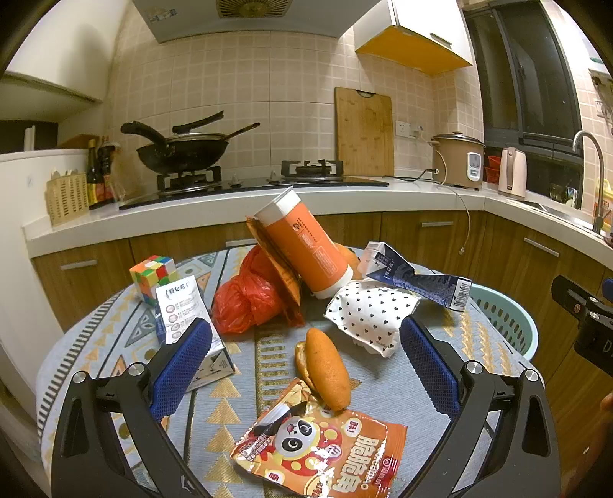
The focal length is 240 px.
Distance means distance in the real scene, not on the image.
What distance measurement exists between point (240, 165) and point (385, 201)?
2.220 ft

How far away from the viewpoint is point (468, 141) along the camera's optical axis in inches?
28.80

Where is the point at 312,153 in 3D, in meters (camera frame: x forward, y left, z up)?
(1.004, -0.028, 0.453)

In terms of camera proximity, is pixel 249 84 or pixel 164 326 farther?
pixel 249 84

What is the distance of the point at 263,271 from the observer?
0.783 ft

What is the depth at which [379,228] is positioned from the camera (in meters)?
0.566

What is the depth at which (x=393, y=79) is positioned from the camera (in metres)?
0.946

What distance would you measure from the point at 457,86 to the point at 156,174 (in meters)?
1.594

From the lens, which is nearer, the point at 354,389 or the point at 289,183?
the point at 354,389

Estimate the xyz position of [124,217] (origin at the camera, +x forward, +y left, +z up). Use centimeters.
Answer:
(37.7, 37.6, 7.5)

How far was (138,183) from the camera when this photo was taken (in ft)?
2.583

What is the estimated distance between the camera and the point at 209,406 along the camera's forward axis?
0.509 feet

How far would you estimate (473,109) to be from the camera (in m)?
0.918

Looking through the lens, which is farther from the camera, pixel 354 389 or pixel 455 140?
pixel 455 140

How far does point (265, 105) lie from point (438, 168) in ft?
2.648

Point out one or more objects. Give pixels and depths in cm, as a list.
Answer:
- snack bag (322, 452): 12.0 cm
- bread roll (325, 368): 16.6 cm
- brown paper bag (285, 273): 23.0 cm
- red plastic bag (245, 303): 23.0 cm
- table (245, 368): 19.9 cm
- flattened dark blue carton (417, 278): 22.9 cm

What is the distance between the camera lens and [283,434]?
12.6 cm

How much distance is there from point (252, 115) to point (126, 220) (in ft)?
2.402
